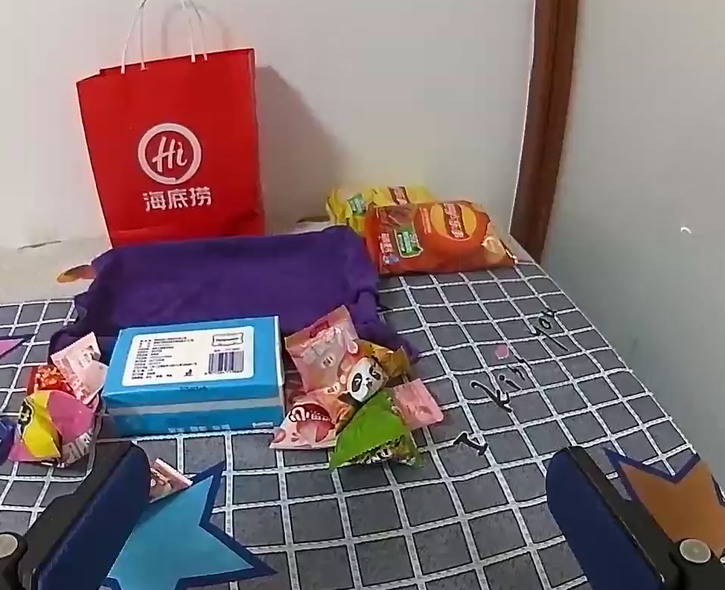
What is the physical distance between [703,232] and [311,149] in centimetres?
57.2

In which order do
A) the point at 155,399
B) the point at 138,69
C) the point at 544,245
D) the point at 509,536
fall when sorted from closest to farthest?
1. the point at 509,536
2. the point at 155,399
3. the point at 138,69
4. the point at 544,245

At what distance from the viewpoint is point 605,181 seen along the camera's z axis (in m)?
0.632

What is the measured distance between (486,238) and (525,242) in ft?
0.925

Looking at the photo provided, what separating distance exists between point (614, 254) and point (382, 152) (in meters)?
0.399

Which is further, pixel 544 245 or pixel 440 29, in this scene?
pixel 544 245

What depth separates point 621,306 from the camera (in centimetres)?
62.7

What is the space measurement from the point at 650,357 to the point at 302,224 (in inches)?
22.12

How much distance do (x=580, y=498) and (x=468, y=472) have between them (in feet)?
0.926

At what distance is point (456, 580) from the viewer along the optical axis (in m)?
0.276

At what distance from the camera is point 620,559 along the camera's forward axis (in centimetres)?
7.0

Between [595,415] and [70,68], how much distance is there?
80.9 cm

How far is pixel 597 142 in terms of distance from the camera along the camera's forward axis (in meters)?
0.636

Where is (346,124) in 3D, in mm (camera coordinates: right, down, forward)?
(-24, -266, 699)

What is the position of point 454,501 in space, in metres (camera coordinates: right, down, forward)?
(0.071, 0.156, 0.328)

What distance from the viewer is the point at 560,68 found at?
66.1 cm

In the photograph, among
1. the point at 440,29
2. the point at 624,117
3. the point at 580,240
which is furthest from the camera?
the point at 580,240

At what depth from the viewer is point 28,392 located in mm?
370

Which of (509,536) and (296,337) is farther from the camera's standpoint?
(296,337)

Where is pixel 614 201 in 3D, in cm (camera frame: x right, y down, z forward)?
(37.5, -14.1, 61.9)

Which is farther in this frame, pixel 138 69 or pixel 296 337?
pixel 138 69

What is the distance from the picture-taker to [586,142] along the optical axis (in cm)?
66.0

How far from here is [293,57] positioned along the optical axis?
623 mm
